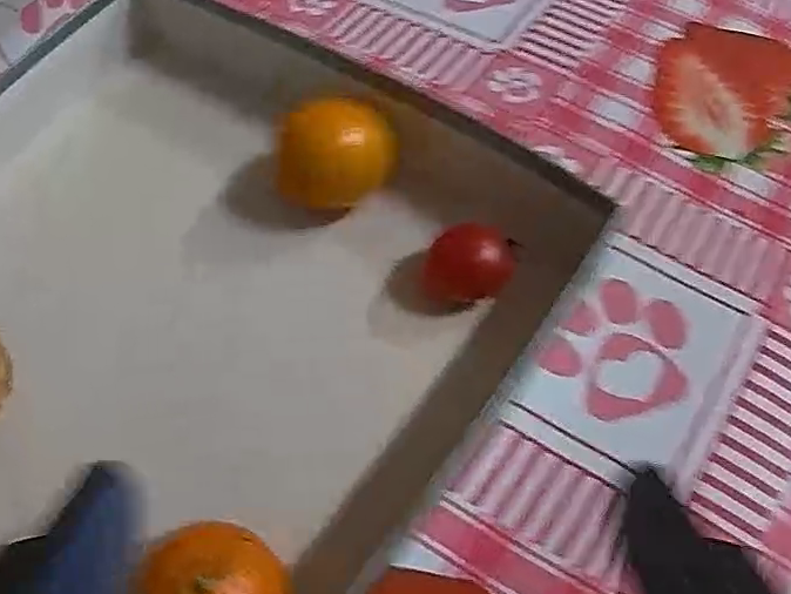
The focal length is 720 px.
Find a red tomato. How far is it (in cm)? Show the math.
Pixel: (472, 261)
Edges: (424, 264), (514, 264)
Size in the image = 514 - 424 = 90 px
Actual size ≈ 2.5 cm
Depth = focal length × actual size / size in the image = 720 × 2.5 / 90 = 20.0 cm
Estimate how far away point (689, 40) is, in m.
0.26
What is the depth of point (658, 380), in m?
0.19
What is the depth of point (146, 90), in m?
0.27
